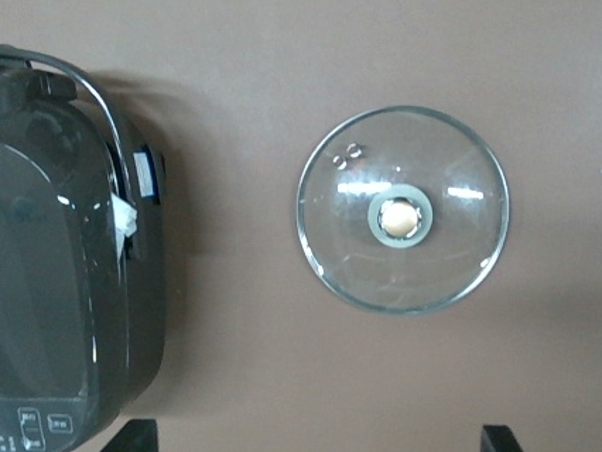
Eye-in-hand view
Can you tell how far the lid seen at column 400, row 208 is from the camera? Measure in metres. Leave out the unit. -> 0.565
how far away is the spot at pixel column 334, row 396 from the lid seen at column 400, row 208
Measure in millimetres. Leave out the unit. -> 258
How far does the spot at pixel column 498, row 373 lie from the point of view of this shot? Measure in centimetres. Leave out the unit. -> 62.9
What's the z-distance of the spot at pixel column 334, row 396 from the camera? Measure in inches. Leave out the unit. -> 26.3
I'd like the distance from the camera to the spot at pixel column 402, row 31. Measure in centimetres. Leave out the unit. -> 60.1
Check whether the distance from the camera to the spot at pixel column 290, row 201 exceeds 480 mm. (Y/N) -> Y.
